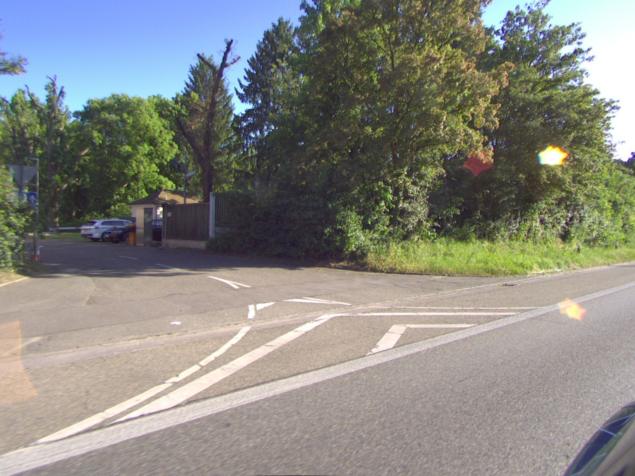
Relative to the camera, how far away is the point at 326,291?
1005 centimetres

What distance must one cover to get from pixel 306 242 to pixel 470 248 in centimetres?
867

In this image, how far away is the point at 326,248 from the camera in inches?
566

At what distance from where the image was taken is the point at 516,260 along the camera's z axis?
56.4ft

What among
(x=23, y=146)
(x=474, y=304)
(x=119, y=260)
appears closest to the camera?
(x=474, y=304)

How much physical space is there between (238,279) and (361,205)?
6.82 meters

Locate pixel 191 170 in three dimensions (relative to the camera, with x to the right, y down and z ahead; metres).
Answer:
(-6.25, -3.24, 19.19)

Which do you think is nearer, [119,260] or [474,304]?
[474,304]

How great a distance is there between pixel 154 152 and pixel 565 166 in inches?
1831

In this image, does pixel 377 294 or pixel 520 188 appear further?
pixel 520 188

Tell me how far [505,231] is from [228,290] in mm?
18102

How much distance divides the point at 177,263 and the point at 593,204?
3531 centimetres

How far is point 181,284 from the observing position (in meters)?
9.65

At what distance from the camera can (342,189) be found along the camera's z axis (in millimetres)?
15106

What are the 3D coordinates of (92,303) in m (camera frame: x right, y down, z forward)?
(-4.43, 1.24, 7.52)

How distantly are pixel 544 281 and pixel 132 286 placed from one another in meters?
13.1

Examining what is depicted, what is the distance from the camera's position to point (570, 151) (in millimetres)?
20123

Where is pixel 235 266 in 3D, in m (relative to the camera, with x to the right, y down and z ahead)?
(-2.74, 0.91, 12.95)

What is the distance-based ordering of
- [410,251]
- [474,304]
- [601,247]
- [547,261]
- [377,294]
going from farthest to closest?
[601,247]
[547,261]
[410,251]
[377,294]
[474,304]

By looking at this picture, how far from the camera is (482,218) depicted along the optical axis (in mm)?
21822

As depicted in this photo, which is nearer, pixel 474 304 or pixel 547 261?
pixel 474 304

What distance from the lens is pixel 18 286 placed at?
8453 mm

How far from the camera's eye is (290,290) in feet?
32.0
